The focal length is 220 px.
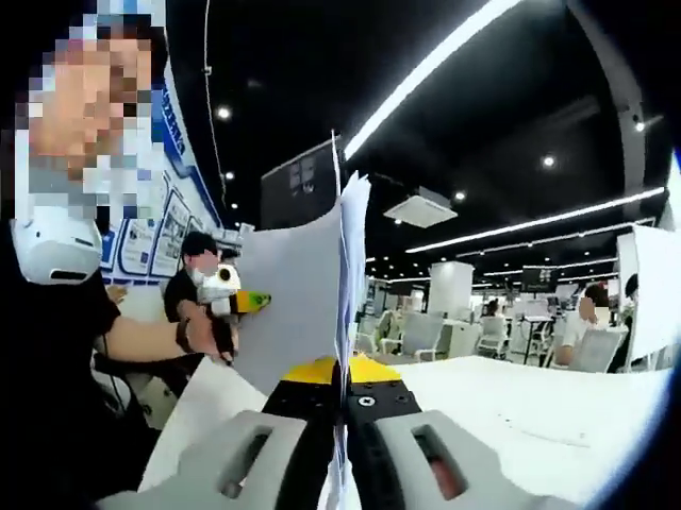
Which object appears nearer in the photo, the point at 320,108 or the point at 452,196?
the point at 320,108

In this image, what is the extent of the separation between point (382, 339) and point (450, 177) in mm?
2429

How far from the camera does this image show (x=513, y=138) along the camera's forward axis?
5.761ft

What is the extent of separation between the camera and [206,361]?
0.474 metres

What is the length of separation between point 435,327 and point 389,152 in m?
2.237

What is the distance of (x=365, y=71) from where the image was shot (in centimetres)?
156.0

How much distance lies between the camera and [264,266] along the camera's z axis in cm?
27.6

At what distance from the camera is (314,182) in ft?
2.891

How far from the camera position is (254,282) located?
0.283 metres

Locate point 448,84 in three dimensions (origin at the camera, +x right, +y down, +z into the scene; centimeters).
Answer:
(101.2, -164.0, 144.6)

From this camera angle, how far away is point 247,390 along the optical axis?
38.8 centimetres

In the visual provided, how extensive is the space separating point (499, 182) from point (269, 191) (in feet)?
10.560

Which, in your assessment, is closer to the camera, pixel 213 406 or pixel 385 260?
pixel 213 406

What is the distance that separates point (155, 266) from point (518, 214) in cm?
573.9

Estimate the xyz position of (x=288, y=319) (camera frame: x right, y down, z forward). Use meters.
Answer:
(-0.058, 0.068, 0.241)

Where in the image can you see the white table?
(532, 414)

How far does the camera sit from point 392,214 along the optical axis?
3633 mm

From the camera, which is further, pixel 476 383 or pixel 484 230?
pixel 484 230
